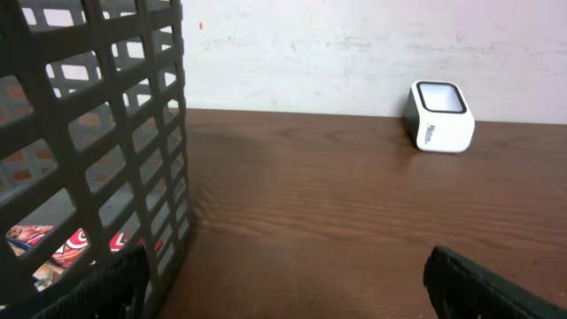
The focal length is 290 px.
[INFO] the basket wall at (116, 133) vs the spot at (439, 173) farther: the spot at (439, 173)
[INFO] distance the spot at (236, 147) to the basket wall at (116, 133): 34.8 cm
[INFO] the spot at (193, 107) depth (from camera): 63.3 cm
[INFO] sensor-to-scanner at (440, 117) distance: 46.2 cm
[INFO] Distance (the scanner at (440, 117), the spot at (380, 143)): 10.3 cm
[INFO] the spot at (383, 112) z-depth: 61.1 cm
